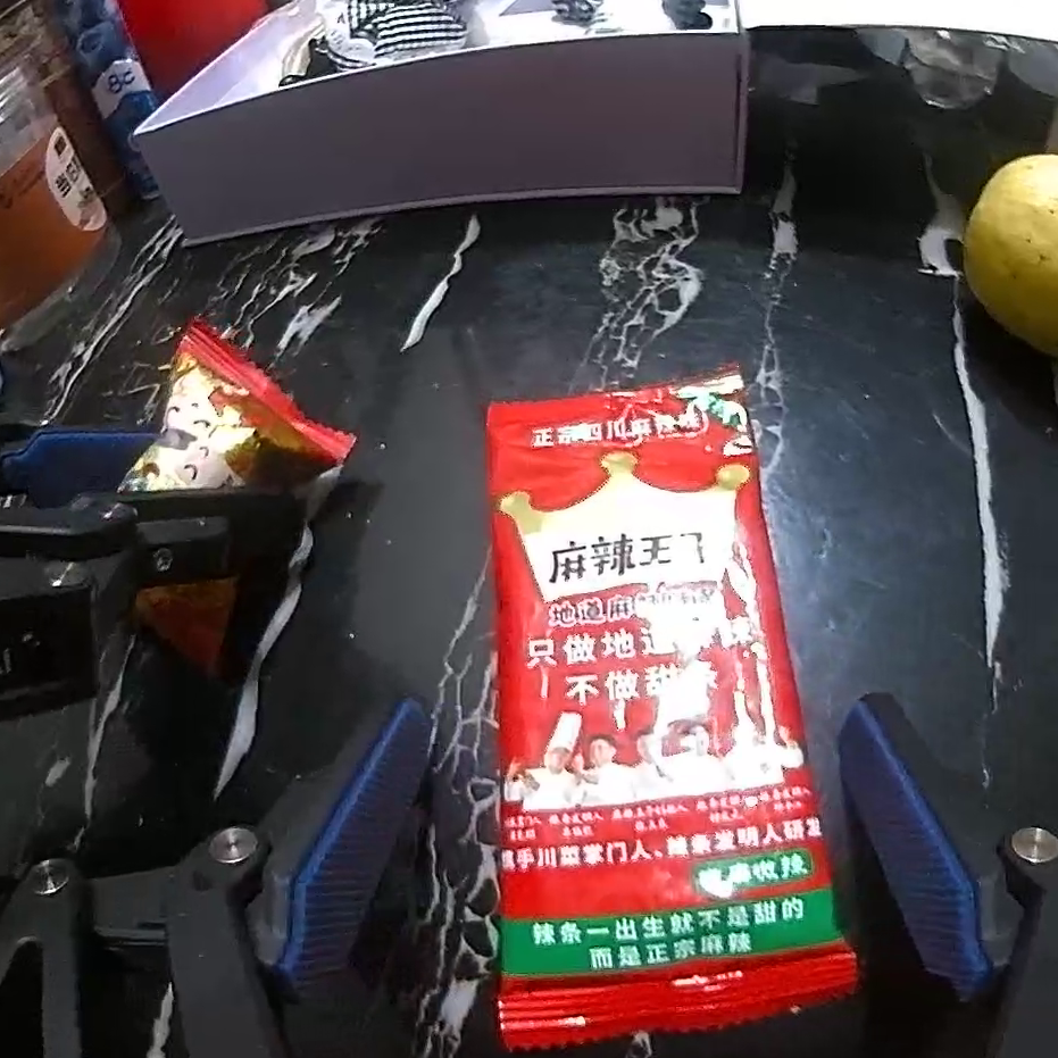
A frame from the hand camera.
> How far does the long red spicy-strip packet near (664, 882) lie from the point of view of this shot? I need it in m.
about 0.100 m
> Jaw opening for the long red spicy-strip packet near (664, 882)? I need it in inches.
about 2.0 in
